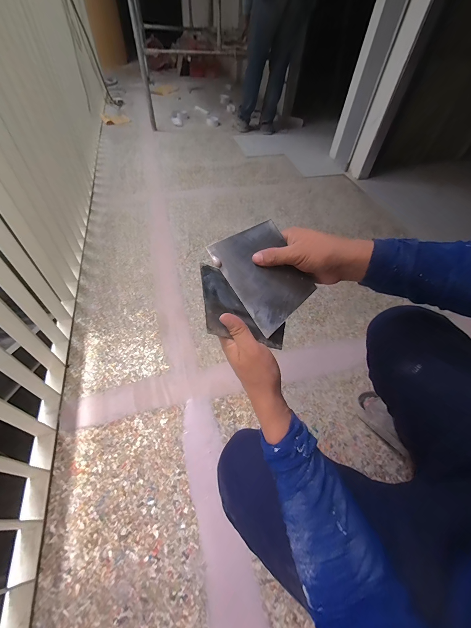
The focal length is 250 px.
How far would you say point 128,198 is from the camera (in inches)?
60.05

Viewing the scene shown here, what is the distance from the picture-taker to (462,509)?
1.044 feet

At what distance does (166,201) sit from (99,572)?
1544mm

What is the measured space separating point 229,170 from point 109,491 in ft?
6.07

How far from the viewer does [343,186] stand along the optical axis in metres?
1.74

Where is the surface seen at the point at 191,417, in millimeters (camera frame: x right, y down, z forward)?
(-129, 305, 754)

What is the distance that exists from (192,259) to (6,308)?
2.349 feet

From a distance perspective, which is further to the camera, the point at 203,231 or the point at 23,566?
the point at 203,231

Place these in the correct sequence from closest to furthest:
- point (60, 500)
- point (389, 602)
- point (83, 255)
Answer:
point (389, 602) < point (60, 500) < point (83, 255)

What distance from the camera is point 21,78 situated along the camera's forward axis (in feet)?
2.91

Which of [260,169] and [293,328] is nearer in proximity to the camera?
[293,328]

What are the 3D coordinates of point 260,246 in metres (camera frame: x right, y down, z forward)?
(0.034, -0.092, 0.346)

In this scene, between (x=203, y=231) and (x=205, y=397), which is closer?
(x=205, y=397)

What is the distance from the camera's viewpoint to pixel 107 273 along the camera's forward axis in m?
1.10

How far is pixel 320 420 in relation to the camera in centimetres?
75.7

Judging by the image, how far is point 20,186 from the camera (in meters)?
0.76

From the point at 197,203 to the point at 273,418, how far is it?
1.46 metres

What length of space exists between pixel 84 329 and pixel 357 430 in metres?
0.96

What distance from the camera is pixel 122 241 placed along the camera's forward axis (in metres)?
1.25

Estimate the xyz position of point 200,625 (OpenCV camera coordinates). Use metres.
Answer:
(-0.070, 0.617, 0.505)

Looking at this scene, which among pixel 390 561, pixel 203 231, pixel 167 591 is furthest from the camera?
pixel 203 231

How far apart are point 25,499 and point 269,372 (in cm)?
71.4

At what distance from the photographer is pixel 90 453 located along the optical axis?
680 mm
